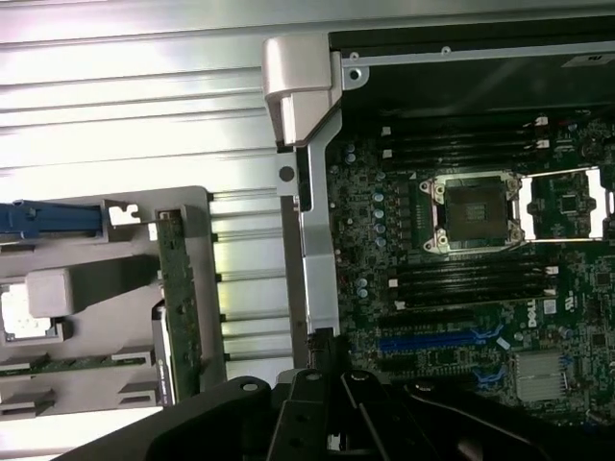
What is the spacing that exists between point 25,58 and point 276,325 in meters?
0.359

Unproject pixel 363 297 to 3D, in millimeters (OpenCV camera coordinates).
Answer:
(53, 57, 349)

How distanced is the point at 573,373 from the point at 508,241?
14.3cm

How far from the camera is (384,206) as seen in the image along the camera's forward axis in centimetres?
35.3

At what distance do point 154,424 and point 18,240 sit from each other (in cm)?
22.8

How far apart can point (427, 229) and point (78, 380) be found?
14.48 inches

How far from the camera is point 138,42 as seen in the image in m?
0.365

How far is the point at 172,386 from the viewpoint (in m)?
0.294

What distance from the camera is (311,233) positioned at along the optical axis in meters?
0.214

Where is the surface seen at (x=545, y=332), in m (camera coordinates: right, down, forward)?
(0.228, 0.093, 0.357)

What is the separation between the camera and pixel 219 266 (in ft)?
1.220

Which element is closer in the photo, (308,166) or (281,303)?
(308,166)

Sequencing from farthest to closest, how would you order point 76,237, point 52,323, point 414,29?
point 52,323 → point 76,237 → point 414,29

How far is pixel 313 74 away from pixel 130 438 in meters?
0.183

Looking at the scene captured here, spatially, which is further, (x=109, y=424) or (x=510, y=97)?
(x=109, y=424)

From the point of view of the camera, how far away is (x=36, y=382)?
0.365 metres

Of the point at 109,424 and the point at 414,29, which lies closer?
the point at 414,29

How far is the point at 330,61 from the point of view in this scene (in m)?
0.202

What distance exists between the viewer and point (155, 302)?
1.202 ft

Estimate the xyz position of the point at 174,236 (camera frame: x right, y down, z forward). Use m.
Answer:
(-0.109, 0.001, 0.312)

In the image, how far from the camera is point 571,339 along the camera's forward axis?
358 millimetres

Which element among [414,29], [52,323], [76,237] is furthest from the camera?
[52,323]

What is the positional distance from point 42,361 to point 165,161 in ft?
0.737
